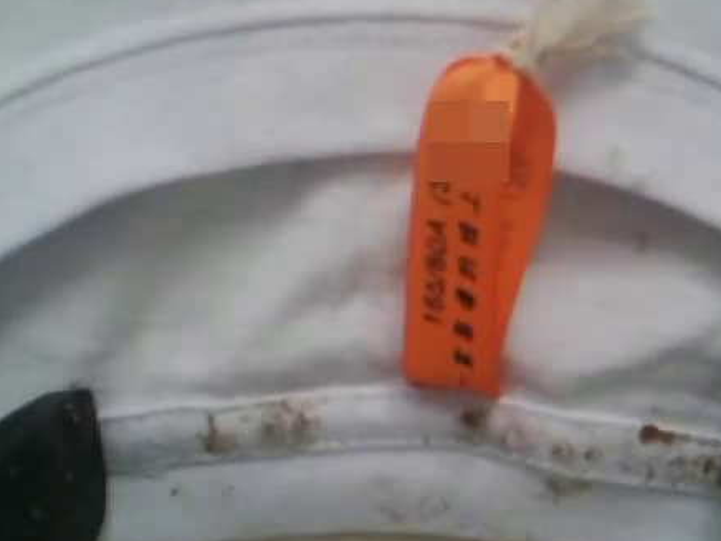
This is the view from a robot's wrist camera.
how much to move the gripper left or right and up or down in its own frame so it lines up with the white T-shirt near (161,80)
left 3.7 centimeters; up 5.2 centimeters
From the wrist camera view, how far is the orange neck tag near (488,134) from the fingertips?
4.8 centimeters
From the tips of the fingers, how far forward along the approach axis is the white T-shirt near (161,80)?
1.2 centimeters
